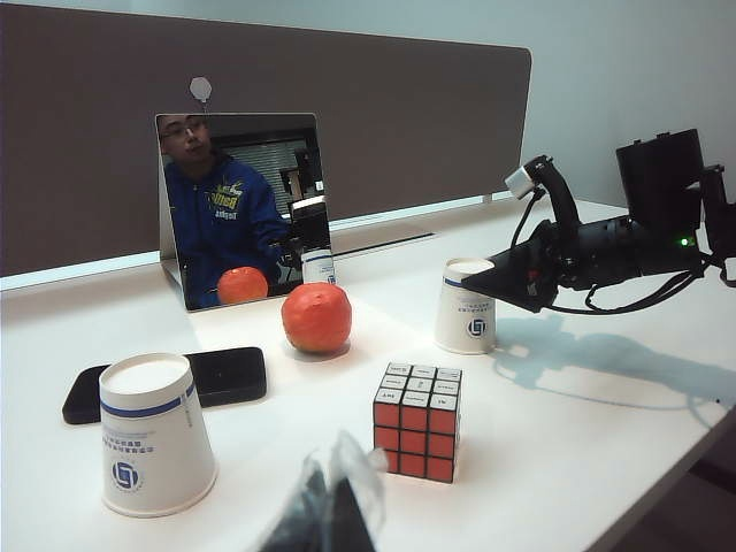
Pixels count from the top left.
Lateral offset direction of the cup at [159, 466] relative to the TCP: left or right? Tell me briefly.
The cup at [159, 466] is positioned to the gripper's left.
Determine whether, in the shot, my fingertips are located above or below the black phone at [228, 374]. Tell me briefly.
In the shot, the fingertips are below the black phone at [228, 374].
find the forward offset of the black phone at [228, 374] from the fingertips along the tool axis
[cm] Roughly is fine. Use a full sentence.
Only counting the approach direction, the black phone at [228, 374] is forward of the fingertip plane by 31 cm.
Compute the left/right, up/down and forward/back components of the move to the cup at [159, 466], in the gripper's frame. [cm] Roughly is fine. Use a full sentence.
The gripper should go 13 cm to the left, 18 cm down and 16 cm forward.
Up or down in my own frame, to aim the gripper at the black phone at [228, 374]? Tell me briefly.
Move down.
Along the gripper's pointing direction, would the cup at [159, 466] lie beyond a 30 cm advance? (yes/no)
no
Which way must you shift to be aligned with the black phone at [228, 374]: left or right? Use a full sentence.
Relative to my fingers, the black phone at [228, 374] is on my left.
